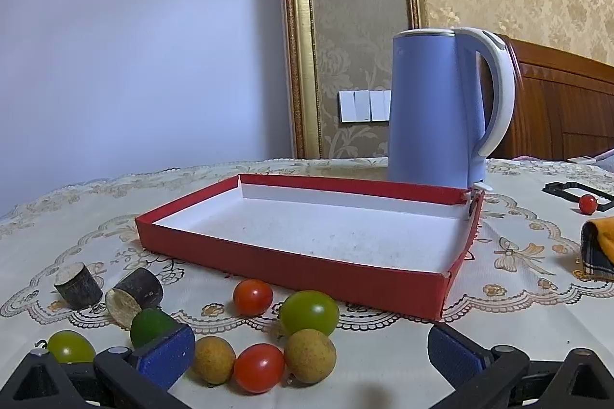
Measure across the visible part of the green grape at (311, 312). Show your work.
Physical size ~ 3.6 cm
Edge pixels: (278, 313), (338, 312)
Size in the image = sqrt((338 - 278)**2 + (313 - 312)**2) = 60 px
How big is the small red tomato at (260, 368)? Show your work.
Physical size ~ 2.4 cm
Edge pixels: (243, 351), (276, 384)
Size in the image = sqrt((276 - 243)**2 + (384 - 351)**2) = 47 px
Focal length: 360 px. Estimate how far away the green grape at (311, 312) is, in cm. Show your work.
Depth = focal length * physical size / size in the image = 360 * 3.6 / 60 = 21.6 cm
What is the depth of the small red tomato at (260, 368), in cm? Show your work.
Depth = focal length * physical size / size in the image = 360 * 2.4 / 47 = 18.4 cm
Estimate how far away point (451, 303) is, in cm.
24.0
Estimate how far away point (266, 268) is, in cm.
27.2
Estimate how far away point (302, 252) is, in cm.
33.4
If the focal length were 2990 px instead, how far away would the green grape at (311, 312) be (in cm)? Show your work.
Depth = focal length * physical size / size in the image = 2990 * 3.6 / 60 = 179.4 cm
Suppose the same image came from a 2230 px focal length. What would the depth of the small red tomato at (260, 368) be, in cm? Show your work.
Depth = focal length * physical size / size in the image = 2230 * 2.4 / 47 = 113.9 cm
